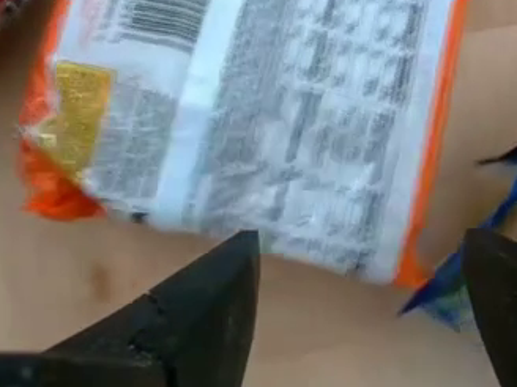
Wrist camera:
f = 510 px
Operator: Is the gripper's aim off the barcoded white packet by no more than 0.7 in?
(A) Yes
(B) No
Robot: (B)
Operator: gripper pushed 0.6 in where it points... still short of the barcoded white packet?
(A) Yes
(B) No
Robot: (A)
